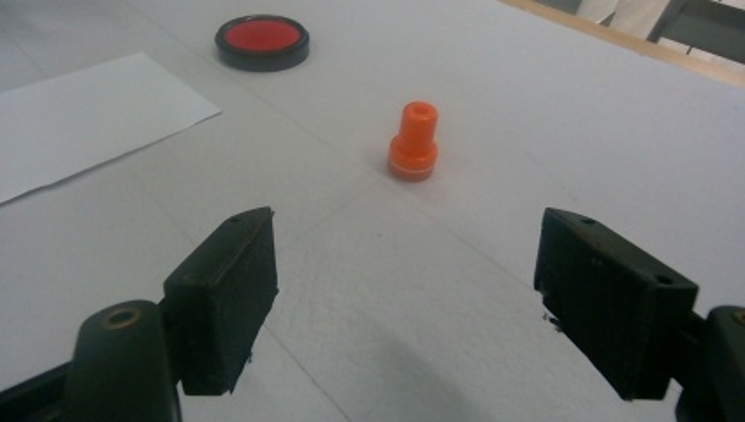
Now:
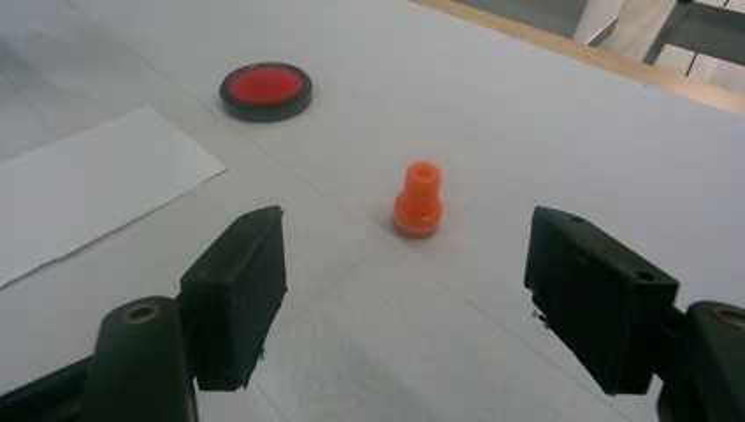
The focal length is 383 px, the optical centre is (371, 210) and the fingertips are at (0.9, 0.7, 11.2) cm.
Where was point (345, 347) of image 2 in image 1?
[337, 274]
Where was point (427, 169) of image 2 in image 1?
[424, 108]
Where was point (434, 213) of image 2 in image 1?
[430, 155]
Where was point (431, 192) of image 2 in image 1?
[427, 133]
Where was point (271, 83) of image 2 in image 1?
[268, 34]
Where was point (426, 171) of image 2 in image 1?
[422, 109]
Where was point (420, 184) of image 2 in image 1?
[416, 121]
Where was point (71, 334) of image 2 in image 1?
[60, 256]
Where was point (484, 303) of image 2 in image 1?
[476, 241]
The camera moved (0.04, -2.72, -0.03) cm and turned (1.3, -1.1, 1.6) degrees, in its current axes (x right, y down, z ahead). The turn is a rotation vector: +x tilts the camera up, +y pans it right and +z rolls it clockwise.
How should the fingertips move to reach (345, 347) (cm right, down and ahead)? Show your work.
Same point in image 1: (337, 274)
Lens distortion: small
With the camera's turn undone = (337, 274) rotated by (-1.3, 1.1, -1.6) degrees = (346, 284)
Disparity in y = 284 − 347 = -63 px
Pixels from centre = 284 − 210 = 74 px
Depth = (focal length × move down − pixels from centre × move ahead) ÷ disparity = (383 × (-2.72) − 74 × (-0.03)) ÷ (-63) = (-1041.76 − (-2.22)) ÷ (-63) = -1039.54 ÷ (-63) = 16.5 cm
Right of the camera = (x − centre x) × depth ÷ focal length = (345 − 371) × 16.5 ÷ 383 = -1.1 cm
Down from the camera = (y − centre y) × depth ÷ focal length = (347 − 210) × 16.5 ÷ 383 = 5.9 cm
Offset = (right, down, depth) − fingertips = (-1.1, 5.9, 16.5) − (0.9, 0.7, 11.2) = (-2.0, 5.2, 5.3) cm
Would the fingertips close on that exact spot? no
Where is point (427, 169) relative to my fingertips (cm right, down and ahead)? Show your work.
Same point in image 1: (424, 108)
Lens distortion: small
With the camera's turn undone = (424, 108) rotated by (-1.3, 1.1, -1.6) degrees = (428, 115)
Disparity in y = 115 − 169 = -54 px
Pixels from centre = 115 − 210 = -95 px
Depth = (focal length × move down − pixels from centre × move ahead) ÷ disparity = (383 × (-2.72) − (-95) × (-0.03)) ÷ (-54) = (-1041.76 − 2.85) ÷ (-54) = -1044.61 ÷ (-54) = 19.3 cm
Right of the camera = (x − centre x) × depth ÷ focal length = (427 − 371) × 19.3 ÷ 383 = 2.8 cm
Down from the camera = (y − centre y) × depth ÷ focal length = (169 − 210) × 19.3 ÷ 383 = -2.1 cm
Offset = (right, down, depth) − fingertips = (2.8, -2.1, 19.3) − (0.9, 0.7, 11.2) = (1.9, -2.8, 8.1) cm
Would the fingertips close on that exact spot? no
